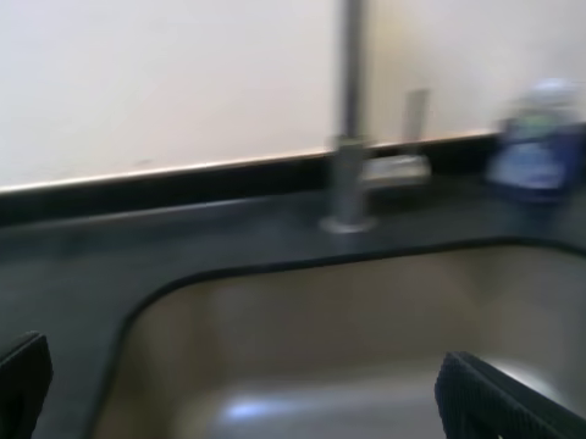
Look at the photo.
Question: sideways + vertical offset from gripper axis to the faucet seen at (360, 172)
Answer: right by 111 mm and down by 68 mm

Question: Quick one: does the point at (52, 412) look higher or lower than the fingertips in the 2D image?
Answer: lower

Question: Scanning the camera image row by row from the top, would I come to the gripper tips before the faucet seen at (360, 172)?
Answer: no

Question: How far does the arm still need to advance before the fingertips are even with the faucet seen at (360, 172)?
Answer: 308 mm

